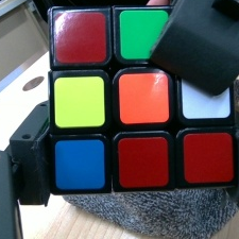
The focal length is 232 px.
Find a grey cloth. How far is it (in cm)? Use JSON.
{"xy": [159, 212], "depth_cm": 14.6}
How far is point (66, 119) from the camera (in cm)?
7.5
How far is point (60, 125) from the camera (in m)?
0.07
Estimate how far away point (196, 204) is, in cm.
14.7
